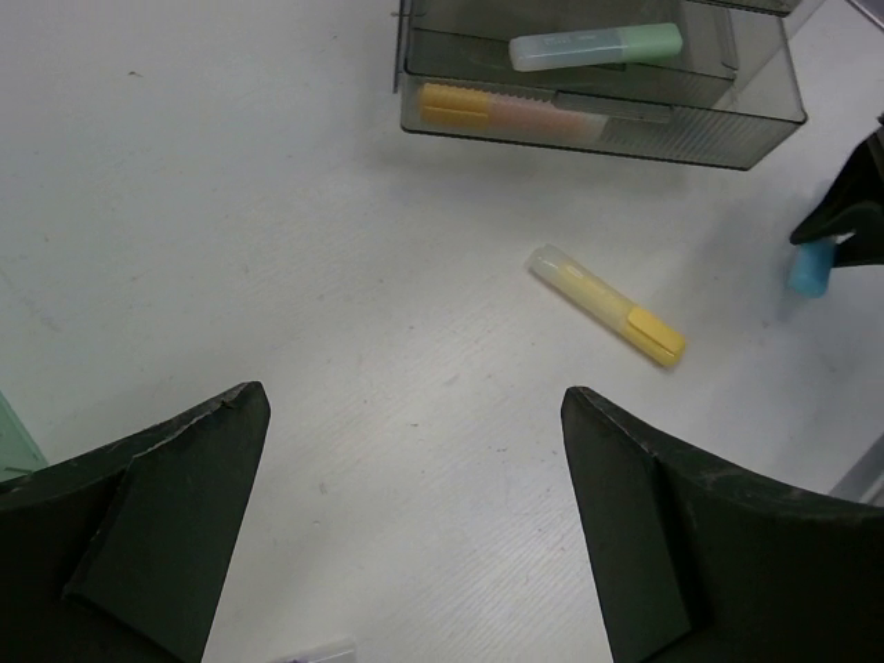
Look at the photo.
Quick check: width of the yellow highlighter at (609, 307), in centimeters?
My estimate is 2.3 cm.
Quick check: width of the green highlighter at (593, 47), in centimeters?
My estimate is 2.3 cm.
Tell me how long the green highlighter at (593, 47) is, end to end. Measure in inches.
I'd put the green highlighter at (593, 47) at 4.7 in.
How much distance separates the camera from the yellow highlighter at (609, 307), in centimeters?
It's 36.6 cm away.
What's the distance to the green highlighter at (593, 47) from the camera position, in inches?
The depth is 14.0 in.
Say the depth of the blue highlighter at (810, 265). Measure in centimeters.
Somewhere near 36.9 cm.
